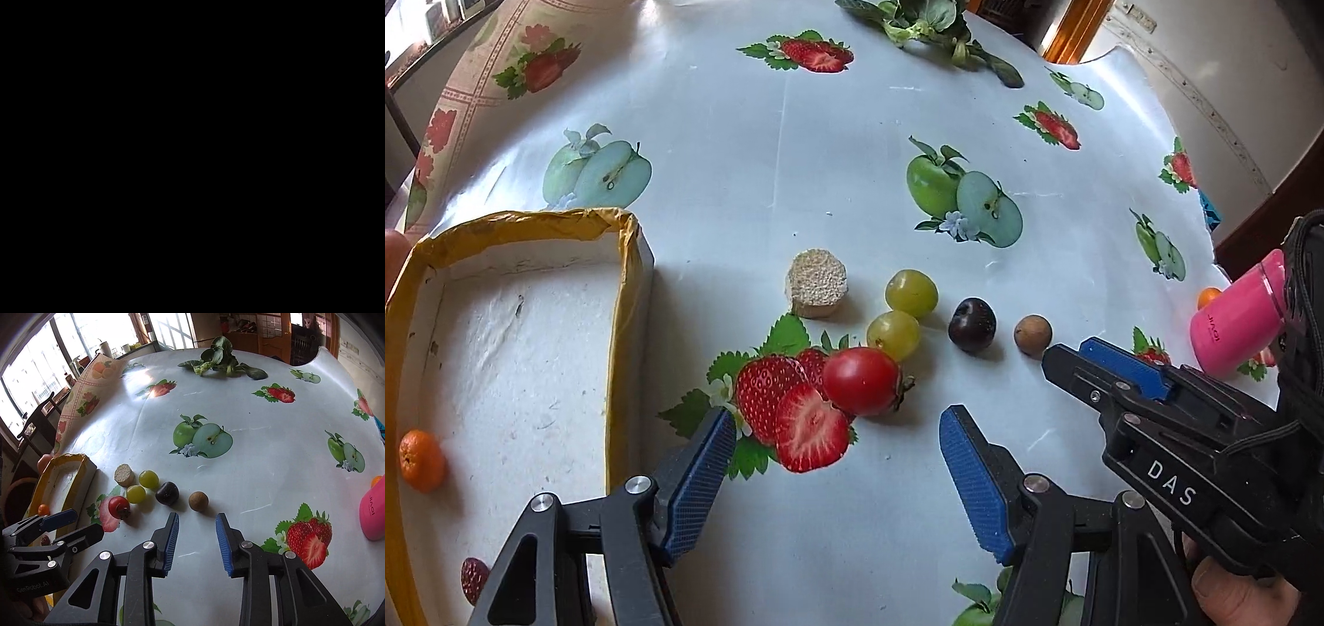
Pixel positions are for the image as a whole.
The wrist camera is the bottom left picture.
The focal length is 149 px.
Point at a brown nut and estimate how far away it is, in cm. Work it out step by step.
Position in the image: (198, 501)
Edge pixels: (188, 501), (208, 501)
Span in the image = 208 - 188 = 20 px
Real span ≈ 2.1 cm
Depth = focal length * real span / span in the image = 149 * 2.1 / 20 = 15.6 cm
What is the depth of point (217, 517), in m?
0.116
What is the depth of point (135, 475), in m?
0.209
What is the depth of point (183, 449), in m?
0.211
